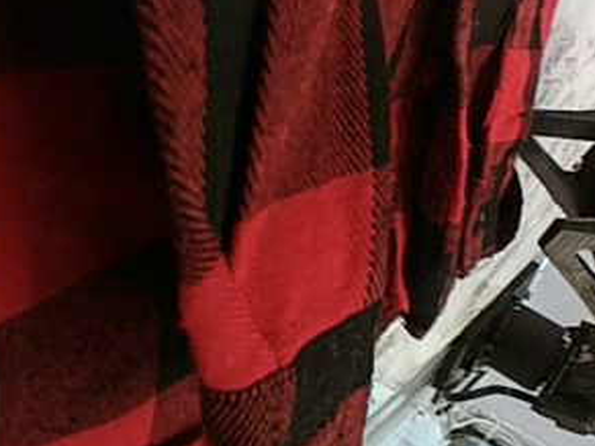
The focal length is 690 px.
[request] From where this photo was taken, how far away is the point at x=563, y=19? Roughly is fine. Use a full sentence.
[reply] The point at x=563, y=19 has a depth from the camera of 12 inches.
[request] Distance of the point at x=225, y=402 from the lens? Roughly is fine. Use a full sentence.
[reply] The camera sees the point at x=225, y=402 at a depth of 4 inches.
[request] How far do you reckon the point at x=450, y=377 is from the point at x=19, y=50? Roughly is fine. Use a full sentence.
[reply] The 3D distance between the point at x=450, y=377 and the point at x=19, y=50 comes to 19 inches.
[request] What distance is the point at x=557, y=21 from the camera at? Roughly is fine. Use a full sentence.
[reply] The depth at the point at x=557, y=21 is 12 inches.
[request] What's the distance from my viewpoint to the point at x=219, y=170? Roughly is fine. Use a full sentence.
[reply] From the viewpoint of this photo, the point at x=219, y=170 is 4 inches away.
[request] Please compare the point at x=303, y=25 and the point at x=450, y=377 and say which is nearer to the camera. Use a full sentence.
[reply] Of the two, the point at x=303, y=25 and the point at x=450, y=377, the one nearest the camera is the point at x=303, y=25.
[request] How much distance lies between the point at x=563, y=19 and the point at x=303, y=25, point to point? Roughly is fine. Use a full sentence.
[reply] distance from the point at x=563, y=19 to the point at x=303, y=25 is roughly 10 inches
[request] How far off is the point at x=19, y=50 from whoever took this picture? Roughly is fine. Use a full sentence.
[reply] The depth of the point at x=19, y=50 is 3 inches.
